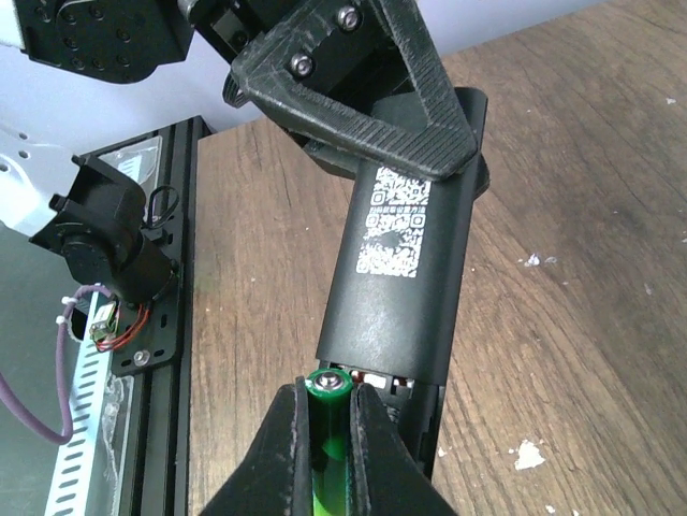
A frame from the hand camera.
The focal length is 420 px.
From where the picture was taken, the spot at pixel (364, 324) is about twelve centimetres away.
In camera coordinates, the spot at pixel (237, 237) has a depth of forty-eight centimetres.
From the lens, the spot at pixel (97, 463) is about thirty-six centimetres away.
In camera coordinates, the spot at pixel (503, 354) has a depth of thirty-three centimetres.
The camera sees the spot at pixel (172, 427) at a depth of thirty-six centimetres.
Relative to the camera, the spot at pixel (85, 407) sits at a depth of thirty-nine centimetres.
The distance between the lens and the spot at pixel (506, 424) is thirty centimetres.
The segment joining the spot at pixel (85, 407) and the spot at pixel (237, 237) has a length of twenty-two centimetres.
